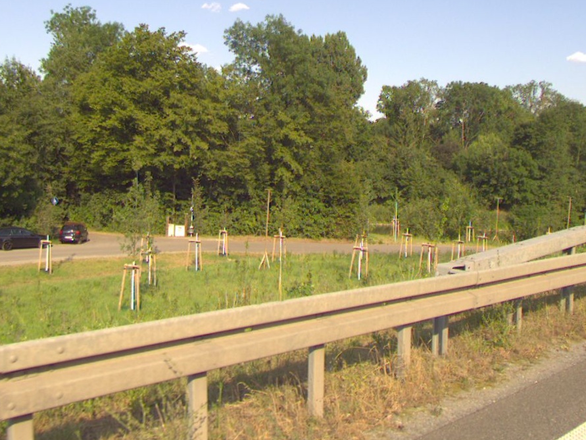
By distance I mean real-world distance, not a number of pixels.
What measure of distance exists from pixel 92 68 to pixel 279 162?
1848cm

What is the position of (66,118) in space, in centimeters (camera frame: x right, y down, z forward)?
(-1999, -853, 5549)

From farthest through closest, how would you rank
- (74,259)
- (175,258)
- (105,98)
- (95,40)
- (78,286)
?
(95,40)
(105,98)
(175,258)
(74,259)
(78,286)

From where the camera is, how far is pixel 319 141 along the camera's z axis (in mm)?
58124

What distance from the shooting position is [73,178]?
57865mm

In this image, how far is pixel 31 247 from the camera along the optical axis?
43.6m

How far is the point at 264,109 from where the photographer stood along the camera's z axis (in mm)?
56236

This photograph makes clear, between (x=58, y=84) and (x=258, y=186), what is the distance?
1986 cm

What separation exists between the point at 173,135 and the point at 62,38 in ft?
53.2

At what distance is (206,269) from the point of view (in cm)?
3543

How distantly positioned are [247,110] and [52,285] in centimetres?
3238

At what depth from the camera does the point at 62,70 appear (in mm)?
57543

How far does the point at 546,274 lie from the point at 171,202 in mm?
50887

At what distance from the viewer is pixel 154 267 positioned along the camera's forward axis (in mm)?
35239

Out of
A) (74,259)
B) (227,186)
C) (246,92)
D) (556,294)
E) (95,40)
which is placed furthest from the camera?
(246,92)

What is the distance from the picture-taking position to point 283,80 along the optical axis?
57.9 m

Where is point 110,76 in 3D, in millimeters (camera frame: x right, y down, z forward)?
(-14522, -10943, 49973)

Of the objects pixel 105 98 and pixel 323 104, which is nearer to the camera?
pixel 105 98

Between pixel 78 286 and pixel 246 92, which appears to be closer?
pixel 78 286

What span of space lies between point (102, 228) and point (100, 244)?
35.3ft

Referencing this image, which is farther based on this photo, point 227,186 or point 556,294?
point 227,186

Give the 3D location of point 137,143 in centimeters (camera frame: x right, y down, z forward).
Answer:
(-1269, -595, 5179)

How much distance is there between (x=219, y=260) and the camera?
3997 cm
